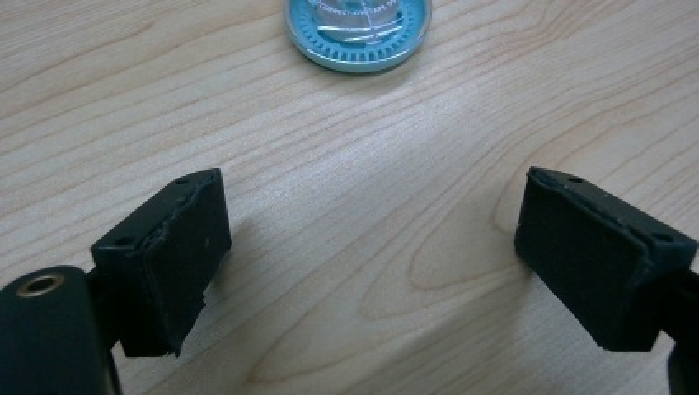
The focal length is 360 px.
**Question:** please estimate depth for the spot at pixel x=477, y=180
Measure in inches. Roughly is fine. Leave out the unit.
**Answer:** 4

**Question:** If I drew a straight line from the spot at pixel x=381, y=91 to the spot at pixel x=531, y=224, how long would it be in inches? Roughly is fine. Leave out the unit.
**Answer:** 3

**Question:** distance the spot at pixel x=536, y=38 and the spot at pixel x=477, y=180
Measure in inches. Roughly is fine. Leave out the unit.
**Answer:** 3

**Question:** Next, the distance between the spot at pixel x=427, y=300 and the spot at pixel x=172, y=120. Measure in inches. Roughly is fine. Leave out the unit.
**Answer:** 4

**Question:** distance from camera to the spot at pixel x=536, y=38 in inches? Roughly is fine. Leave out the unit.
**Answer:** 5

